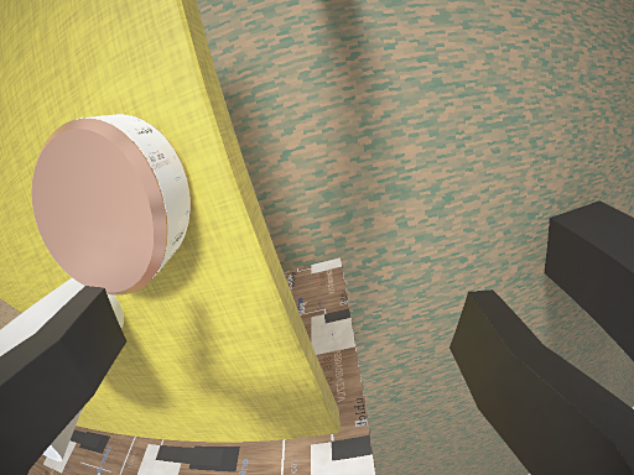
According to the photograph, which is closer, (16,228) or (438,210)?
(16,228)

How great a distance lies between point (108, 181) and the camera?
96 mm

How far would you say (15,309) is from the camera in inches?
6.64

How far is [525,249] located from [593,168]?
465mm

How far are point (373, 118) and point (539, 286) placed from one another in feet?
3.217

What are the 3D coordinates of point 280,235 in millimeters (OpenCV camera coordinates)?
(-110, -6, 894)

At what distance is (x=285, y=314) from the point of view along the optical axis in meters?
0.165

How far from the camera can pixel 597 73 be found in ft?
2.100

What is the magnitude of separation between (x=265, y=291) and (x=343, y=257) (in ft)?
2.556

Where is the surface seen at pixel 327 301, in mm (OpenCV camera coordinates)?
(27, 161, 738)

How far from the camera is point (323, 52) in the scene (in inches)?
26.91

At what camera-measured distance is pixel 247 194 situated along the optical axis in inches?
5.82

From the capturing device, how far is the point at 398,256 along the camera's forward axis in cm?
92.9

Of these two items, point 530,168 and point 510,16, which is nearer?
point 510,16

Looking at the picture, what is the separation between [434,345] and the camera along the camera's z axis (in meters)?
1.099

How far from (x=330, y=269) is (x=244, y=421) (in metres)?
0.680

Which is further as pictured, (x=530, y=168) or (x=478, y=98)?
(x=530, y=168)
